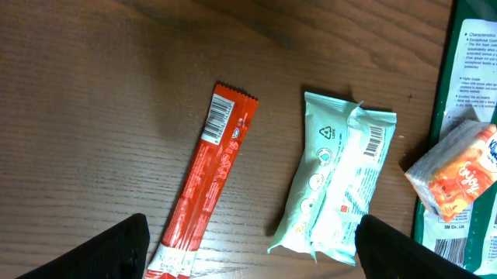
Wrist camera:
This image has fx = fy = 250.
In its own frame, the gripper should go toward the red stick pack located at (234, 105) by 11 mm left and 15 mm up.
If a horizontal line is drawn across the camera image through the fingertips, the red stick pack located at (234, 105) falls above it.
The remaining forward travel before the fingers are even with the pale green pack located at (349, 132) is 96 mm.
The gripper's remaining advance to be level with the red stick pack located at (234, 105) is 101 mm.
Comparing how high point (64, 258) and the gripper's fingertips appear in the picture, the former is lower.
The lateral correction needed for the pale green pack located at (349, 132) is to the right.
